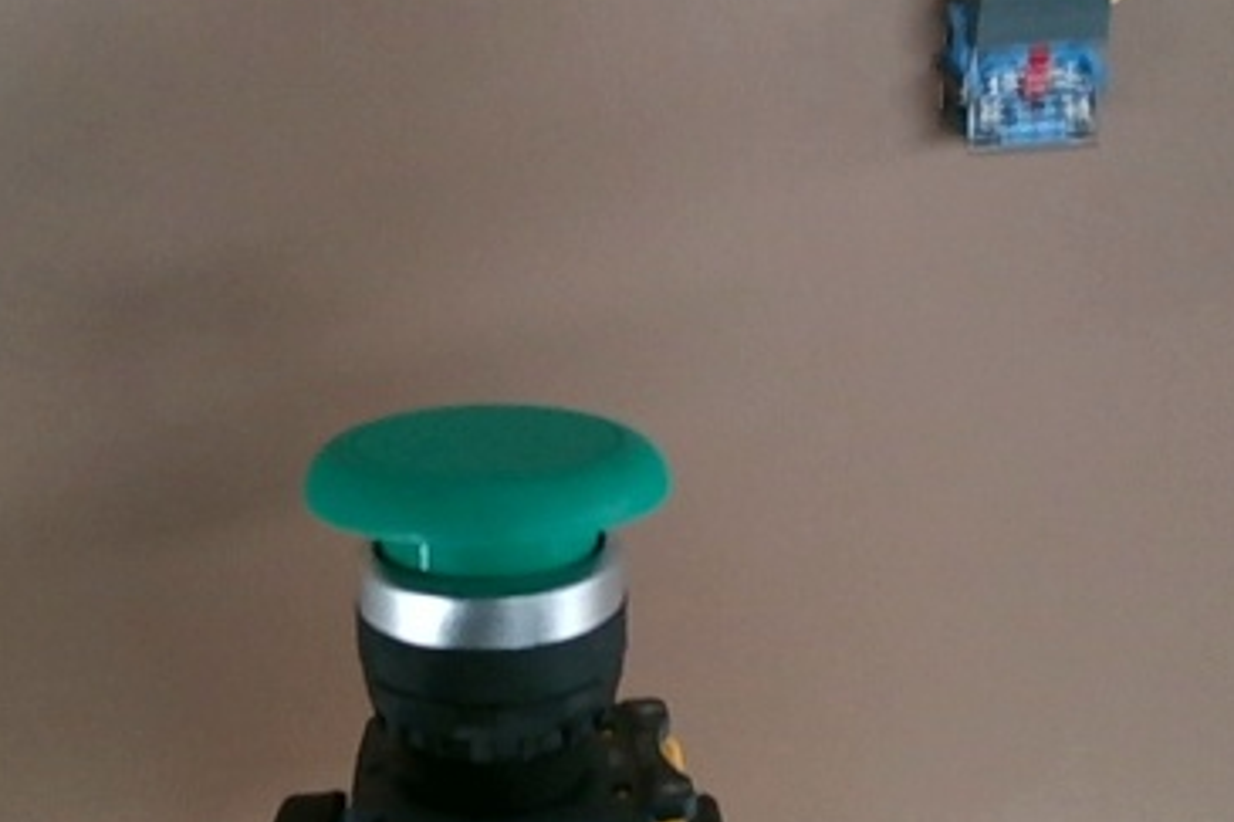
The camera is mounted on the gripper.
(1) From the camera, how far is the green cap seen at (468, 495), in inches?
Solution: About 5.1 inches
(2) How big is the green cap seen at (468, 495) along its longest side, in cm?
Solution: About 3.7 centimeters
